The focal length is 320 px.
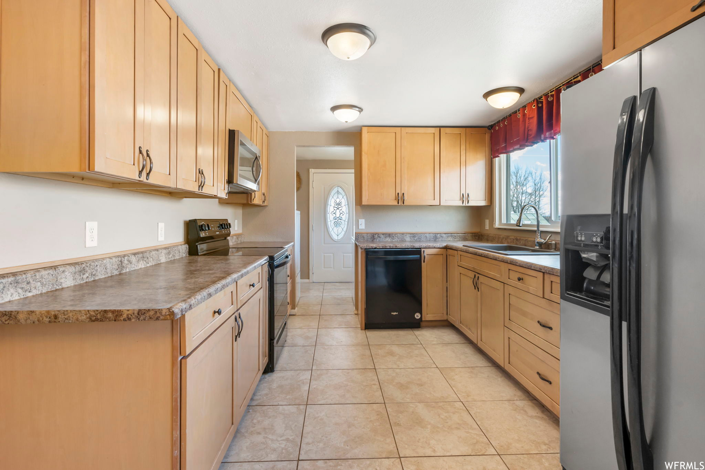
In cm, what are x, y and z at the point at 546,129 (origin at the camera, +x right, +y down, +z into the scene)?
(164, -89, 275)

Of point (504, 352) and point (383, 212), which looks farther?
point (383, 212)

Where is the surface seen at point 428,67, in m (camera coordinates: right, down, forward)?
(0.54, -1.20, 2.32)

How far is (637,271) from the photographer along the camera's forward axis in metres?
0.93

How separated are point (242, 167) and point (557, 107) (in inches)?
102

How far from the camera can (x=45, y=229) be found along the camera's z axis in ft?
4.14

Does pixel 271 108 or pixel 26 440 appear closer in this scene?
pixel 26 440

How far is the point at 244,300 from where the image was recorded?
1770mm

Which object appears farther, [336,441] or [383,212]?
[383,212]

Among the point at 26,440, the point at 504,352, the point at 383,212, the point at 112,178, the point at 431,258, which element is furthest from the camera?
the point at 383,212

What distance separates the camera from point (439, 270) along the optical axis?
11.3 feet

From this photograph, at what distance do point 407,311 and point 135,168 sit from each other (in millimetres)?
2793

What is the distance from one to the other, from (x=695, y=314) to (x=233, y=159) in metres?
2.50

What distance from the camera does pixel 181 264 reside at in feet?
6.43

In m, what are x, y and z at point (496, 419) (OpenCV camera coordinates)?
(0.83, 1.06, 1.86)

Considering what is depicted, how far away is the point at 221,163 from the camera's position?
89.7 inches

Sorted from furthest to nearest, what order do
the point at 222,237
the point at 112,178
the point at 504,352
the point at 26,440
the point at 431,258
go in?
the point at 431,258, the point at 222,237, the point at 504,352, the point at 112,178, the point at 26,440

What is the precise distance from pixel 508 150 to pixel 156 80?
3097 millimetres

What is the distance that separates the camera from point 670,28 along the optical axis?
3.00 ft

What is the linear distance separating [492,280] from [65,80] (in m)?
2.67

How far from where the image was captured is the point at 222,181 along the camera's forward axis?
2309 mm

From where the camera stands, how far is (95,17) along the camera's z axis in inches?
42.3

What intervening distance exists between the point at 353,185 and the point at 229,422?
484 cm
